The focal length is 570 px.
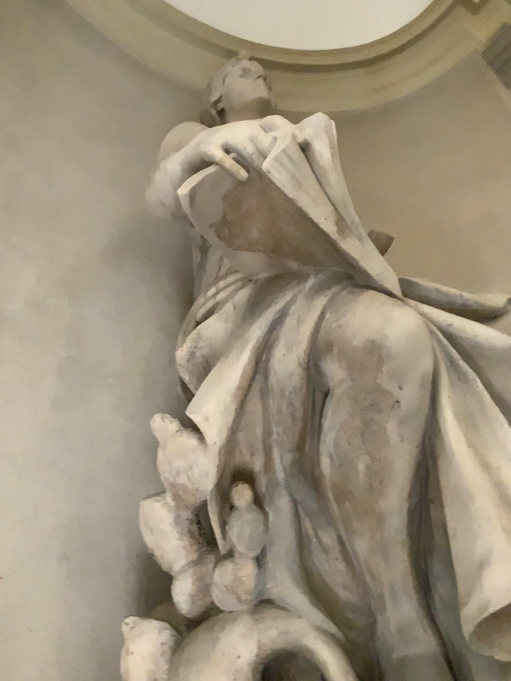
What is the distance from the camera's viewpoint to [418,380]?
128 centimetres

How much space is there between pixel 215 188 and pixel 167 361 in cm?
114

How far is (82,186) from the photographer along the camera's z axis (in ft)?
8.40

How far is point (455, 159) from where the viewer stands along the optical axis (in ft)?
11.8

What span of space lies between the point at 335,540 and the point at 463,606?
0.40 m

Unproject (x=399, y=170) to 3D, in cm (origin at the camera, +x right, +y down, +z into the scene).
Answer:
(94, -111, 373)

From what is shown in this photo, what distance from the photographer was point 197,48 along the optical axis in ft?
12.4

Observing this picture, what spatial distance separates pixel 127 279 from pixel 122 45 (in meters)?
1.71

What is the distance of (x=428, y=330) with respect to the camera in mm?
1368

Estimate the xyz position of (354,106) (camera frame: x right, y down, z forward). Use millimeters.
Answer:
(700, -1670, 4082)

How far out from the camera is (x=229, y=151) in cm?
144

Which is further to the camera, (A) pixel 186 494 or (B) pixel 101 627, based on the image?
(B) pixel 101 627

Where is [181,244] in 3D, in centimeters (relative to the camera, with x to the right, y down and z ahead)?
(-38, -48, 288)

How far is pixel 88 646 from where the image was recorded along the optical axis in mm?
1674

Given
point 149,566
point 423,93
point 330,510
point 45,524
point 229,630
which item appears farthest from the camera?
point 423,93

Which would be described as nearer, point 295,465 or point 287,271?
point 295,465

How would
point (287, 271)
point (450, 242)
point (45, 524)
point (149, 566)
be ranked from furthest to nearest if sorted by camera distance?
point (450, 242), point (149, 566), point (45, 524), point (287, 271)

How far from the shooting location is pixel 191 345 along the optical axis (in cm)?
171

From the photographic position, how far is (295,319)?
140 cm

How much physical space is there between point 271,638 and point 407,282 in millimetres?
1013

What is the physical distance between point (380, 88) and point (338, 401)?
3467 millimetres

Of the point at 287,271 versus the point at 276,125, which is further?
the point at 287,271

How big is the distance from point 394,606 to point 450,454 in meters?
0.46
